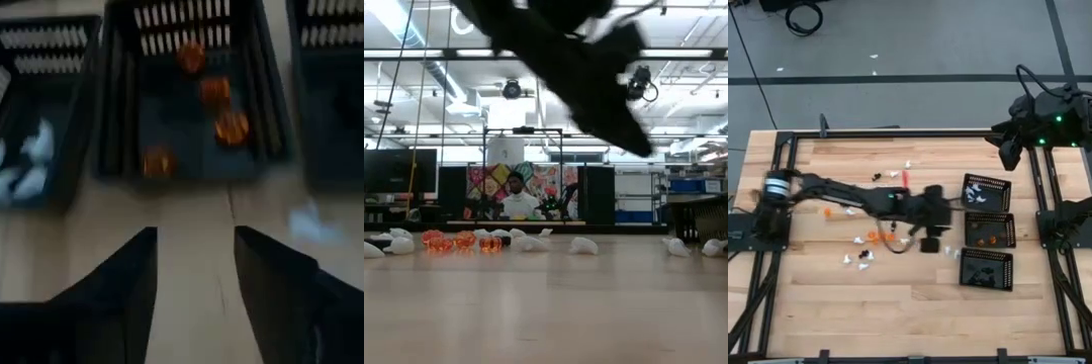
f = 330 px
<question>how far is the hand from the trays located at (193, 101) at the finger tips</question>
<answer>16.9 cm</answer>
